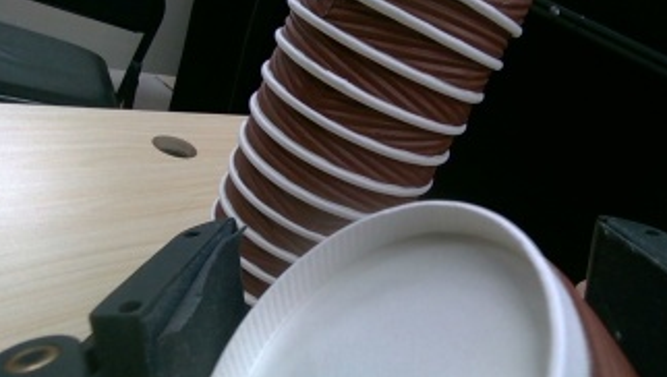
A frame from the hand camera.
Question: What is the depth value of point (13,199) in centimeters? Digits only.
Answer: 36

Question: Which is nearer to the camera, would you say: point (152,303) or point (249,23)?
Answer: point (152,303)

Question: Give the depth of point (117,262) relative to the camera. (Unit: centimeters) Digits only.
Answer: 35

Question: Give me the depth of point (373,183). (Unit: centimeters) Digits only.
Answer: 17

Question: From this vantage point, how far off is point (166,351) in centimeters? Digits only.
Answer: 7

